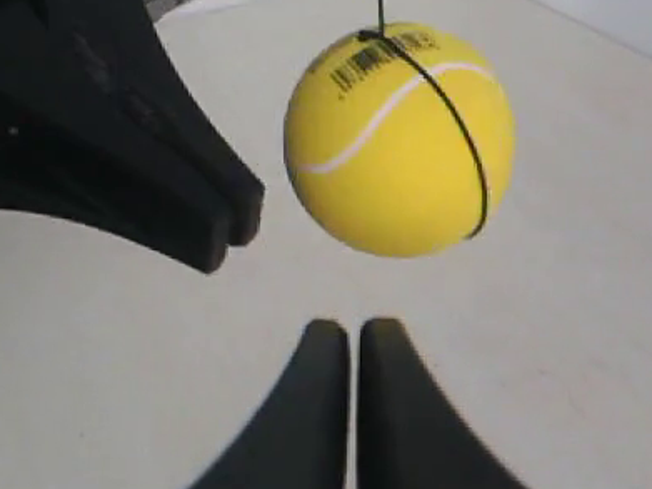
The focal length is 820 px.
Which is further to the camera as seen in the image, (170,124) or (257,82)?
(257,82)

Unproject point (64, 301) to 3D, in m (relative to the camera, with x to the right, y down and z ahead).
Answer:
(-0.159, 0.033, 0.518)

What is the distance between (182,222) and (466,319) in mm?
319

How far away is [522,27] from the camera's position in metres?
0.811

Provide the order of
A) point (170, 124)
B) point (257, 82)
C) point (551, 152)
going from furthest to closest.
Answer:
point (257, 82)
point (551, 152)
point (170, 124)

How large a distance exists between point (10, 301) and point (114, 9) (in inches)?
14.57

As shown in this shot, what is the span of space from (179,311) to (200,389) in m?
0.068

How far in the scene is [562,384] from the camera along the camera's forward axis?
0.431 metres

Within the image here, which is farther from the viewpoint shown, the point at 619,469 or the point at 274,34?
the point at 274,34

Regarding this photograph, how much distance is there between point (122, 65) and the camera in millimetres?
186

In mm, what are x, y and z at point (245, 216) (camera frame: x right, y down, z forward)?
(-18, -6, 182)

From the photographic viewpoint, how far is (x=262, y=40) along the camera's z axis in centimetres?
82.9

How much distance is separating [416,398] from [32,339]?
1.440ft

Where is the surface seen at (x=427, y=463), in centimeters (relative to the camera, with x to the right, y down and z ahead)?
(1.0, 2.1, 8.1)

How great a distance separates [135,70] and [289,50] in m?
0.638

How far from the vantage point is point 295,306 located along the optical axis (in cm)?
49.6

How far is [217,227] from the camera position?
177 mm

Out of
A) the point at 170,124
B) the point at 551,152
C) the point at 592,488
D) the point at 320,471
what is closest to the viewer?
the point at 320,471

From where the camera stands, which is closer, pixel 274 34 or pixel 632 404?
pixel 632 404

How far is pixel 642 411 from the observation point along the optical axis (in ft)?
1.358

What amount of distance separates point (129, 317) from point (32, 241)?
119 mm

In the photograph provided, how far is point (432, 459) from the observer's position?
0.082 meters

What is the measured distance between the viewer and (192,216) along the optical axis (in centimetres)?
17.7
